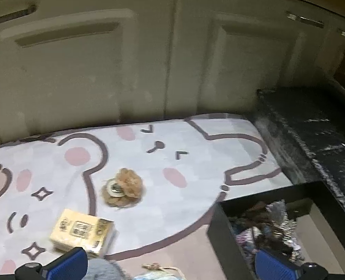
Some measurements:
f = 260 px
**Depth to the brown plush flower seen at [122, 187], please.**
344mm

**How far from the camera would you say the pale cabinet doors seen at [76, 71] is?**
408mm

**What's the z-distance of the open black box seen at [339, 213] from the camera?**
314mm

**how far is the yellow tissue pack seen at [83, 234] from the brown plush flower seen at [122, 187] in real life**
87mm

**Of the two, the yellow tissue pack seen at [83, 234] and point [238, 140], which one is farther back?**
point [238, 140]

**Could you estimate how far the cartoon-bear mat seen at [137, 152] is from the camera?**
446mm

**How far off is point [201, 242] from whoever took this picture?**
324mm

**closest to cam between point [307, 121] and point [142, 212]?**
point [142, 212]

